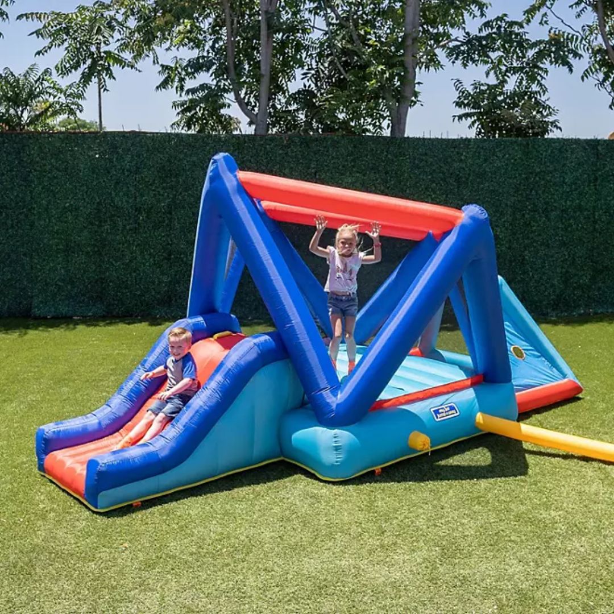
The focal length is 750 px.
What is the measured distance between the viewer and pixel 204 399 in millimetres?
5172

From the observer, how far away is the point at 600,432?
257 inches

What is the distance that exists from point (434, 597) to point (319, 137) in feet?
29.7

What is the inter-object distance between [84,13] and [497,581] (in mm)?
12974

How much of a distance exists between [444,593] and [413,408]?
2.07 meters

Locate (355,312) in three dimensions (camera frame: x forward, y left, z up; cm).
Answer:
(643, -42, -5)

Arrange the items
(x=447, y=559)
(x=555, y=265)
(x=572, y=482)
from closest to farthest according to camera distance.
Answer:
(x=447, y=559) < (x=572, y=482) < (x=555, y=265)

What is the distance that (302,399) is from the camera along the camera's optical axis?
5.78 metres

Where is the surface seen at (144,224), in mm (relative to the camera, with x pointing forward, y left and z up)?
(11836, 2571, 1310)

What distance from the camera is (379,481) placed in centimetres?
535

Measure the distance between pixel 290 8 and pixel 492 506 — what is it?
1076 centimetres

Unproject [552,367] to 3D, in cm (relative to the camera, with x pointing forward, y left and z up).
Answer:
(748, -245, -61)

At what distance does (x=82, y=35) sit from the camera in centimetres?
1364

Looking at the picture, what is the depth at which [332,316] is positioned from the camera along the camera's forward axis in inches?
255

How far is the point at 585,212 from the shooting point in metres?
12.5

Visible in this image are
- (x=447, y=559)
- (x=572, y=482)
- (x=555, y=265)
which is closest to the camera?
(x=447, y=559)

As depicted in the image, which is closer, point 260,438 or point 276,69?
point 260,438

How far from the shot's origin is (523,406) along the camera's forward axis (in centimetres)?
689

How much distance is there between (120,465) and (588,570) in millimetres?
2848

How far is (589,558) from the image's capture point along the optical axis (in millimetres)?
4277

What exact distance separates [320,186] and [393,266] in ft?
19.4

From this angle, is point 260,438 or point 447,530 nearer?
point 447,530

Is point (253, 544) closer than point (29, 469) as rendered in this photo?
Yes
